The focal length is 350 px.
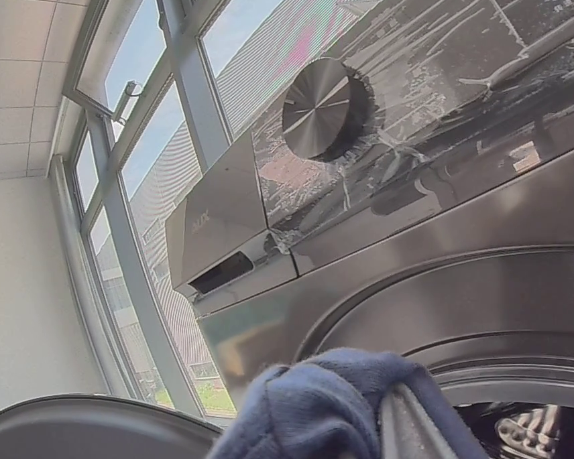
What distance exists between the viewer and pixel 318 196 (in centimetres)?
20.5

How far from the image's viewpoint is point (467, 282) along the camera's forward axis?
0.527ft

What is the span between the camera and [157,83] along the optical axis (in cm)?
190.1

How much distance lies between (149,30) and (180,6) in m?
0.401

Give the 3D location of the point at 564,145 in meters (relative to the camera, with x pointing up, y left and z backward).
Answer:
(0.033, -0.110, -0.108)

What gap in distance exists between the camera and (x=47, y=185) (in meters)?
3.609

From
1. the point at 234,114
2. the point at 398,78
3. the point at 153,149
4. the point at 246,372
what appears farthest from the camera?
the point at 153,149

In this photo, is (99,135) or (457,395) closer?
(457,395)

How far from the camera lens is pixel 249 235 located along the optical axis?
0.857 ft

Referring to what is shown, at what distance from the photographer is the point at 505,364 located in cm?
15.6

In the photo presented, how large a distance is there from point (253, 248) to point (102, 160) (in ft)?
9.515

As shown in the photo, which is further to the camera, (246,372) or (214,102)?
(214,102)

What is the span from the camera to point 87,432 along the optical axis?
0.274 m

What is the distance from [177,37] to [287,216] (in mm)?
1737

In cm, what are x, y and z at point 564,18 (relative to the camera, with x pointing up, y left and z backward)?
(8.1, -10.4, -9.1)

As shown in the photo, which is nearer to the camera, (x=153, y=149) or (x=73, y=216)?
(x=153, y=149)

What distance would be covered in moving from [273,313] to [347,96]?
179 mm

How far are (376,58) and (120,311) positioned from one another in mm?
3386

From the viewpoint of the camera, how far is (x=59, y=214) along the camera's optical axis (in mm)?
3519

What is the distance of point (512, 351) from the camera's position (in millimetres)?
153

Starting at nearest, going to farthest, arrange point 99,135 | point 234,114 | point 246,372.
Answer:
point 246,372 → point 234,114 → point 99,135

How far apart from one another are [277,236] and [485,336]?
14.7cm

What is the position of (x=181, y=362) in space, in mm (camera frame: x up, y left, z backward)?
(-889, 726, -2299)
